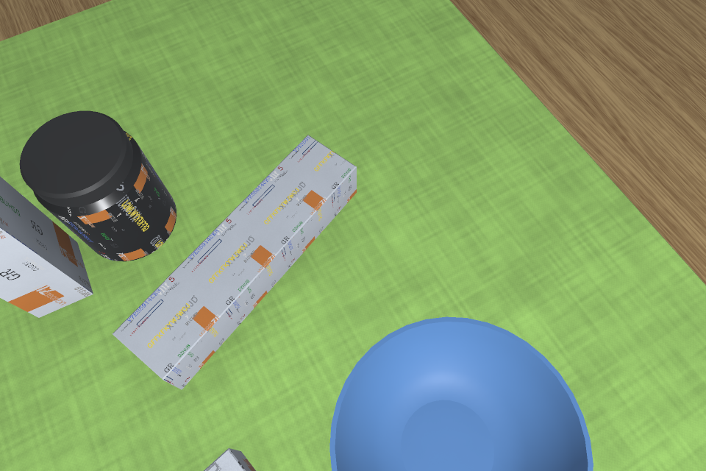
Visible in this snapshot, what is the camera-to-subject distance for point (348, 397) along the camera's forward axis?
1.031 feet

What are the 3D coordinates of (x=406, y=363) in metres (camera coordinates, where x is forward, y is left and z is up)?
(0.345, -0.035, -0.084)

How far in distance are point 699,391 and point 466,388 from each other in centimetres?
16.0

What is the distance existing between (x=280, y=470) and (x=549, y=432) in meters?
0.171

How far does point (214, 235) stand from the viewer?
366 millimetres

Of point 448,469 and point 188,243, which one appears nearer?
point 448,469

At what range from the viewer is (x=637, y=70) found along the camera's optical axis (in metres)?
1.474

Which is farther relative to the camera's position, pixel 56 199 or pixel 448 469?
pixel 448 469

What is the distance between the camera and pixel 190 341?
334 mm

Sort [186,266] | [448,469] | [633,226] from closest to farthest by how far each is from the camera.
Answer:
[448,469] < [186,266] < [633,226]

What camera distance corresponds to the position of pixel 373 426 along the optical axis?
33.6cm

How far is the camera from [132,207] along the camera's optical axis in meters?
0.346

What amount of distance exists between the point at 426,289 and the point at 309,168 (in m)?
0.125

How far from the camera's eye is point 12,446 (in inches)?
13.59

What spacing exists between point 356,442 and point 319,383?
2.08 inches

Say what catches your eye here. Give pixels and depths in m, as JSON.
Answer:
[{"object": "box", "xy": [238, 263], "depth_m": 0.356}]

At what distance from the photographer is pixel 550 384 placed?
1.047 ft

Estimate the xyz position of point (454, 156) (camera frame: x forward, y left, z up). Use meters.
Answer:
(0.439, -0.085, 0.066)
